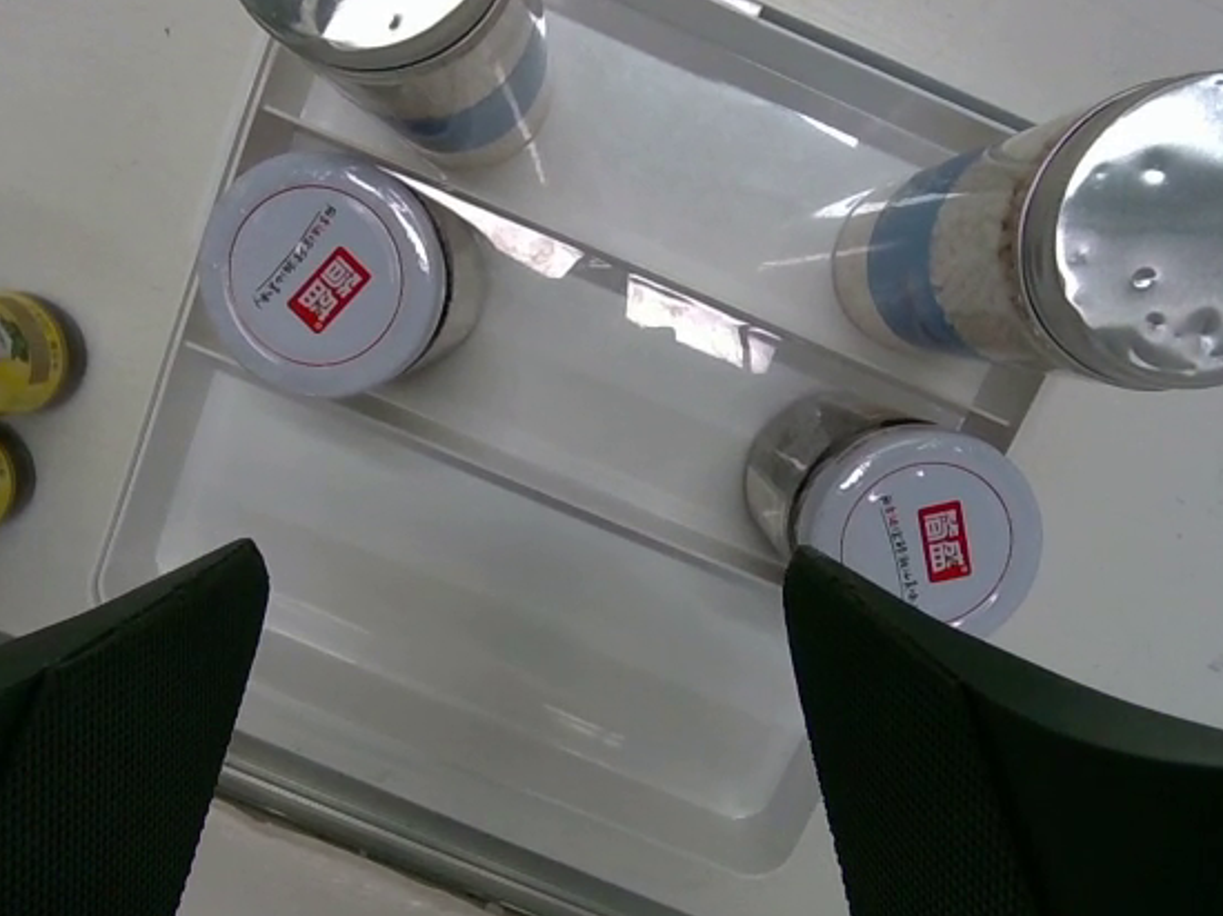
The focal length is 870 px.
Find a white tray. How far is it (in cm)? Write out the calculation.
Position in the image: (525, 634)
Edges: (416, 802), (741, 3)
Size in the image = √((741 − 416)² + (802 − 3)²) = 863 px
True size ≈ 31.1 cm
Distance from the camera = focal length × true size ÷ size in the image = 870 × 31.1 ÷ 863 = 31.4 cm
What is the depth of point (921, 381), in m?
0.310
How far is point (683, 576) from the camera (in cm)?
32.8
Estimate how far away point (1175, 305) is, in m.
0.159
